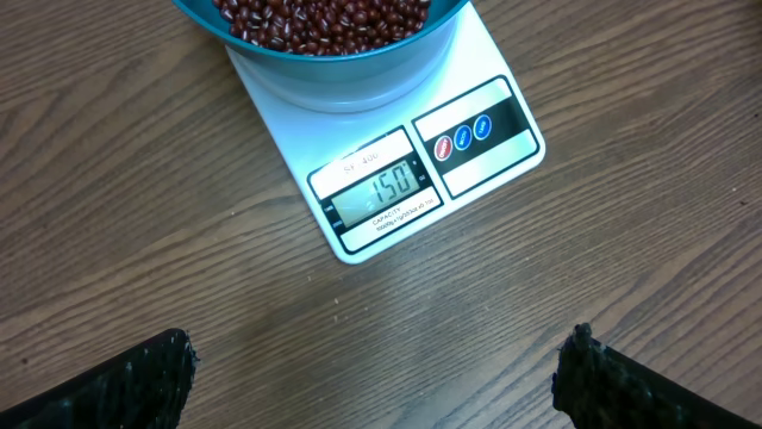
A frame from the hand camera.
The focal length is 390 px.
<question>The display located at (389, 185) from the white scale located at (398, 161), distance? Measure in inches. Return JSON.</question>
<answer>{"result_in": 0.6}</answer>
<question>To pick up the display, how wide is it across? Measure in inches. Return JSON.</question>
<answer>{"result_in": 0.8}</answer>
<question>how long the display in real life
Measure in inches. Return JSON.</question>
<answer>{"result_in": 2.0}</answer>
